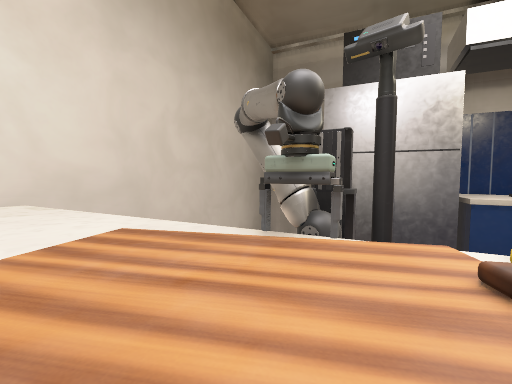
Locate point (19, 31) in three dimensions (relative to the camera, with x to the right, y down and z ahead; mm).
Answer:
(-989, -671, 1080)

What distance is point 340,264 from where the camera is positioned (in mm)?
246

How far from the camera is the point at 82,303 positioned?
0.532 ft

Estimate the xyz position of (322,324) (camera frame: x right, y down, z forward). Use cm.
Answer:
(3.7, 7.3, 14.2)

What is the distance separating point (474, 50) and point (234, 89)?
2.031 meters

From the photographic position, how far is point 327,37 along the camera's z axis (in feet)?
10.506

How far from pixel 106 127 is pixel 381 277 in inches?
62.97

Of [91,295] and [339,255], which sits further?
[339,255]

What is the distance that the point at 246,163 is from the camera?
297.7 centimetres

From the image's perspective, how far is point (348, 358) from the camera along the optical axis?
0.115m

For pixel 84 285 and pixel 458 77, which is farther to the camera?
pixel 458 77

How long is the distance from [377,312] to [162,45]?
208.4 cm

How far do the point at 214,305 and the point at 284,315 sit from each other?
0.044 meters

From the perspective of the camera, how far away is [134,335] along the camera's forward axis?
130 millimetres

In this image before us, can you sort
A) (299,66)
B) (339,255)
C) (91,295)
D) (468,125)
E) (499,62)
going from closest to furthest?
1. (91,295)
2. (339,255)
3. (499,62)
4. (468,125)
5. (299,66)

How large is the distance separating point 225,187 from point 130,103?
3.989 ft

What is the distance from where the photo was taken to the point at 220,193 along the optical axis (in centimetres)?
250.4

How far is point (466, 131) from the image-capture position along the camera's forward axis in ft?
8.910

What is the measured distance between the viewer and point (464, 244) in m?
2.003

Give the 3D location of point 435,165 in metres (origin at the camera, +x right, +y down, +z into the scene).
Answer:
(1.431, -0.211, 2.059)

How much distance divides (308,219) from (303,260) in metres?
0.408

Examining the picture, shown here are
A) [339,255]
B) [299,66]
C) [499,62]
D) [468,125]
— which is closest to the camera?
[339,255]
